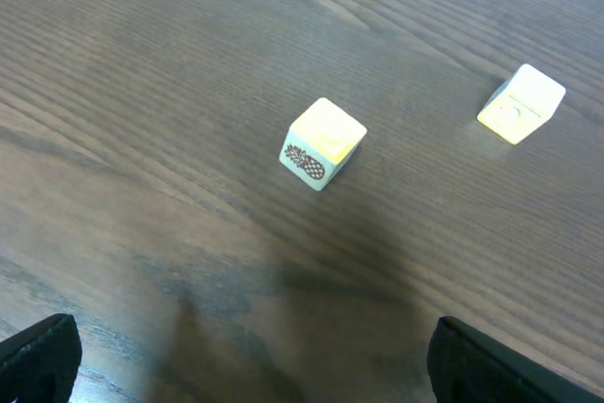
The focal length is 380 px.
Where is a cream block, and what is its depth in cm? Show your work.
Location: (522, 101)
Edge pixels: (499, 88), (545, 121)
Size in pixels = sqrt((545 - 499)**2 + (121 - 88)**2) = 57 px
Real size ~ 3.1 cm
Depth = focal length * real size / size in pixels = 380 * 3.1 / 57 = 20.7 cm
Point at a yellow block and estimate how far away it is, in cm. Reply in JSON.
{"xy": [322, 144], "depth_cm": 18.2}
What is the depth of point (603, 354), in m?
0.19
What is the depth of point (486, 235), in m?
0.21
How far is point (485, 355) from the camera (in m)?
0.07
